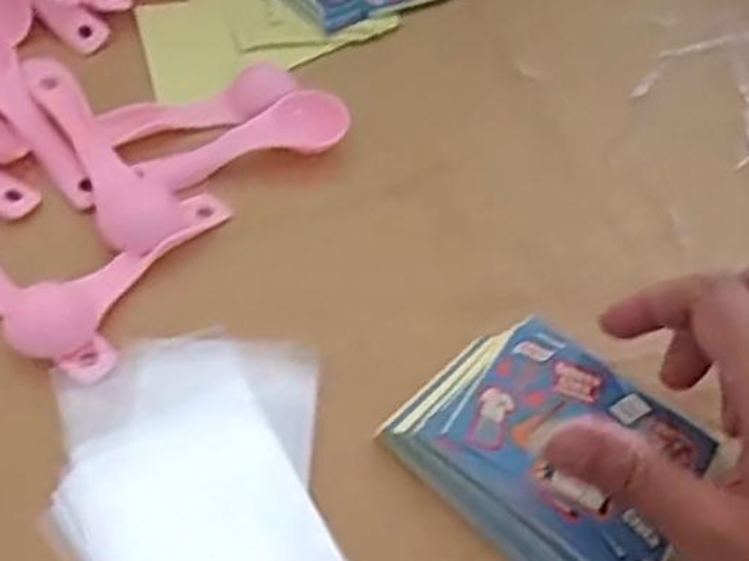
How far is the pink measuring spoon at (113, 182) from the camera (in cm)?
41.5
